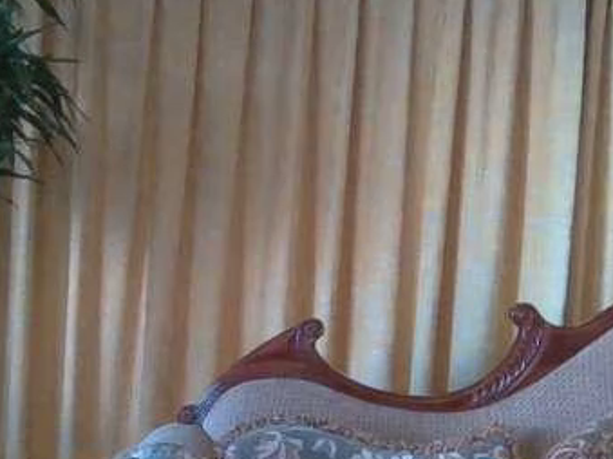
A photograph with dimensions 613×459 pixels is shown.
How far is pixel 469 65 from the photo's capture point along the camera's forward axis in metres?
2.441

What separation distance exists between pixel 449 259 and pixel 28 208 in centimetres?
145.6

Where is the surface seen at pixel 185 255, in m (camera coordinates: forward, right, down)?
(2.436, -0.417, 0.093)

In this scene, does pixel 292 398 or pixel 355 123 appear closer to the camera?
pixel 292 398

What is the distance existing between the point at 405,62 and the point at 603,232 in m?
0.866

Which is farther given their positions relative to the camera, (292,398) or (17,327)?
(17,327)

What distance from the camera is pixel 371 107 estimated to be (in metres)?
2.441

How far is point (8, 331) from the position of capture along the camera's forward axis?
2.419m

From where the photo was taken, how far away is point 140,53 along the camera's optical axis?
2475 millimetres

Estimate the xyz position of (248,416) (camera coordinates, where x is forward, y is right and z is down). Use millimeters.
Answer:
(1755, -146, 473)

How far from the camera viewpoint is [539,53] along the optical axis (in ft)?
7.980

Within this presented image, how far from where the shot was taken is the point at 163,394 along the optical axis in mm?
2416

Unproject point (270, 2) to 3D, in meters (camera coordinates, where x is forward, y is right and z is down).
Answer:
(2.472, -0.124, -0.754)

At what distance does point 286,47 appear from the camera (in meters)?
2.462

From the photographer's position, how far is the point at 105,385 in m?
2.420

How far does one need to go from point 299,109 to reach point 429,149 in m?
0.454

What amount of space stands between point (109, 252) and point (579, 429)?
5.195 feet

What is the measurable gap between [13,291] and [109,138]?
0.631m

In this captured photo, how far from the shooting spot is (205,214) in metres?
2.440

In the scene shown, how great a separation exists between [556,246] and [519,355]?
0.610 metres

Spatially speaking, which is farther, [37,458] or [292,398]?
[37,458]
